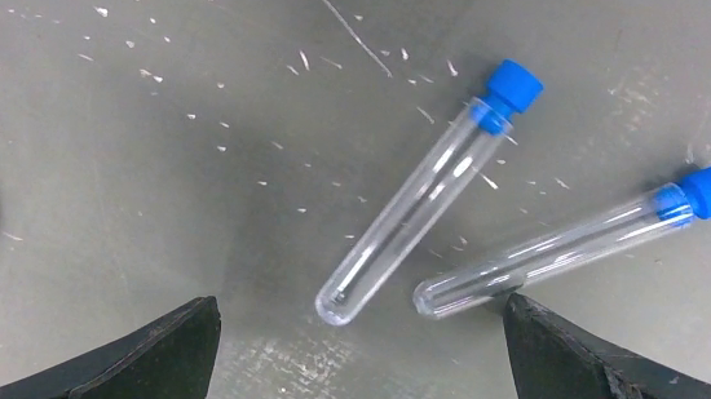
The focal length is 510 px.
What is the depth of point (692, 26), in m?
0.129
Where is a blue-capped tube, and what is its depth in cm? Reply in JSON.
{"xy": [703, 195], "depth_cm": 13.2}
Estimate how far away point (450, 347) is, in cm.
15.7
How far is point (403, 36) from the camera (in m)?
0.137
